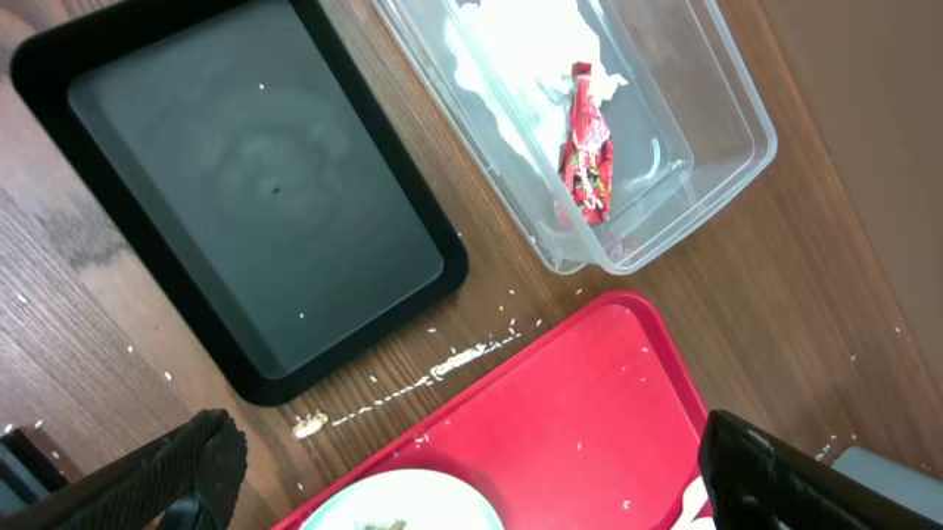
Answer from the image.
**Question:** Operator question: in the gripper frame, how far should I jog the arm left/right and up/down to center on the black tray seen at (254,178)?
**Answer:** It's 6.3 inches left and 1.0 inches down in the gripper's frame.

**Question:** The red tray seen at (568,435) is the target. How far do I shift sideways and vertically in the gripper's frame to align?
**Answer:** The sideways and vertical offset from the gripper's axis to the red tray seen at (568,435) is 3.4 inches right and 10.0 inches down.

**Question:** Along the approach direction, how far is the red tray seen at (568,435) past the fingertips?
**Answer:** About 9.8 inches.

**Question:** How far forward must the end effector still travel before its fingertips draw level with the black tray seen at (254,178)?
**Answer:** Still 10.8 inches.

